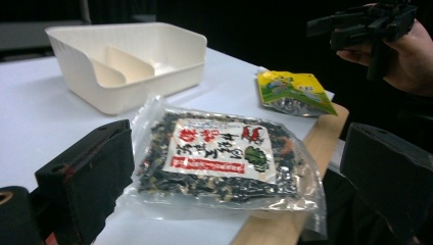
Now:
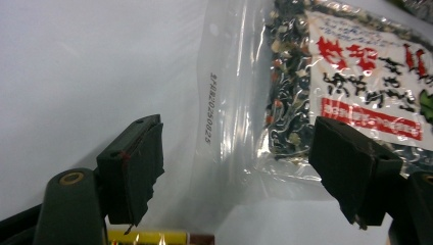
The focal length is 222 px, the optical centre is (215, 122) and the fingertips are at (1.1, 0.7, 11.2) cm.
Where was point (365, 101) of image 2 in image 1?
[204, 156]
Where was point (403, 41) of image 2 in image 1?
[246, 124]
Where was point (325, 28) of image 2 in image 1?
[187, 124]
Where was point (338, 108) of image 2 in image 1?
[183, 161]
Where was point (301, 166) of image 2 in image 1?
[155, 196]
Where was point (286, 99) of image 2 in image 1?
[152, 160]
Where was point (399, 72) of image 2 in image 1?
[232, 139]
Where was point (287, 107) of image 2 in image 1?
[151, 164]
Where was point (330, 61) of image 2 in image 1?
[184, 139]
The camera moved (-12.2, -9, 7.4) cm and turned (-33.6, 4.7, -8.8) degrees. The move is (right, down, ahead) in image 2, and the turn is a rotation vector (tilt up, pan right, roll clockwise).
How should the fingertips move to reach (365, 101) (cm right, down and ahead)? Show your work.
Match in image 1: (204, 156)
Lens distortion: small
With the camera's turn undone = (204, 156) rotated by (33.6, -4.7, 8.8) degrees = (189, 15)
Parallax in x = 189 - 365 = -176 px
Pixels from centre = 189 - 215 = -26 px
Depth = (focal length × move right - pixels from centre × move ahead) / parallax = (222 × (-12.2) - (-26) × 7.4) / (-176) = (-2708.4 - (-192.4)) / (-176) = -2516 / (-176) = 14.3 cm
Right of the camera = (x - centre x) × depth / focal length = (365 - 215) × 14.3 / 222 = 9.7 cm
Down from the camera = (y - centre y) × depth / focal length = (101 - 122) × 14.3 / 222 = -1.4 cm
From the fingertips = (right, down, depth) - fingertips = (9.7, -1.4, 14.3) - (1.1, 0.7, 11.2) = (8.6, -2.1, 3.1) cm
Would the fingertips close on that exact spot? no
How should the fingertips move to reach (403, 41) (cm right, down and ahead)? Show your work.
Match in image 1: (246, 124)
Lens distortion: small
With the camera's turn undone = (246, 124) rotated by (33.6, -4.7, 8.8) degrees = (242, -17)
Parallax in x = 242 - 403 = -161 px
Pixels from centre = 242 - 215 = 27 px
Depth = (focal length × move right - pixels from centre × move ahead) / parallax = (222 × (-12.2) - 27 × 7.4) / (-161) = (-2708.4 - 199.8) / (-161) = -2908.2 / (-161) = 18.1 cm
Right of the camera ≈ 15.6 cm
Down from the camera ≈ -6.7 cm
From the fingertips = (right, down, depth) - fingertips = (15.6, -6.7, 18.1) - (1.1, 0.7, 11.2) = (14.5, -7.4, 6.9) cm
Would the fingertips close on that exact spot? no
